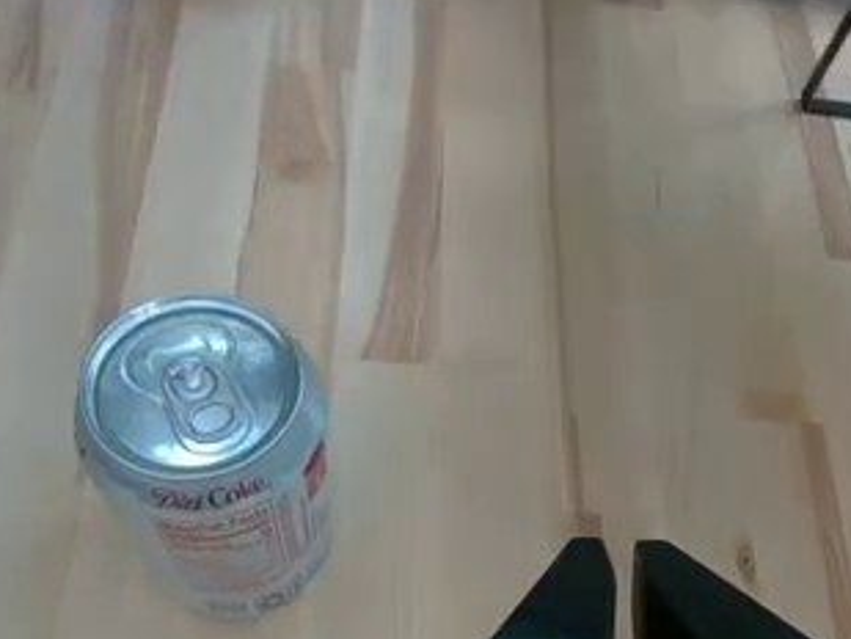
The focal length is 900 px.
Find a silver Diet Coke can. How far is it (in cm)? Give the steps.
Location: (202, 400)
Endpoints: (87, 460), (324, 452)
Size in the image = √((324 − 87)² + (460 − 452)²) = 237 px
Actual size ≈ 5.7 cm
Depth = focal length × actual size ÷ size in the image = 900 × 5.7 ÷ 237 = 21.6 cm
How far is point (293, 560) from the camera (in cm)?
28.5
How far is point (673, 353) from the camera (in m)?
0.409
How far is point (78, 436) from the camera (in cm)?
22.0
